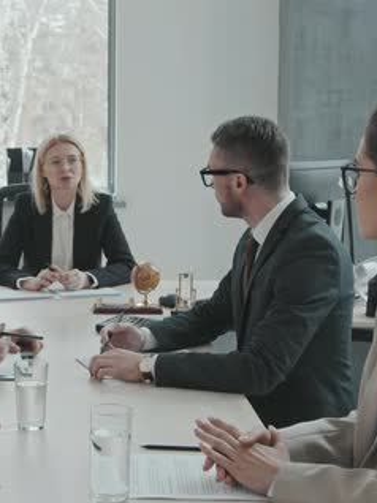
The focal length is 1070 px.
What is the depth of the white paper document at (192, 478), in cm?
175.2
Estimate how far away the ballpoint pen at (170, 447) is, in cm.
193.9
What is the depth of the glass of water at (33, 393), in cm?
206.4
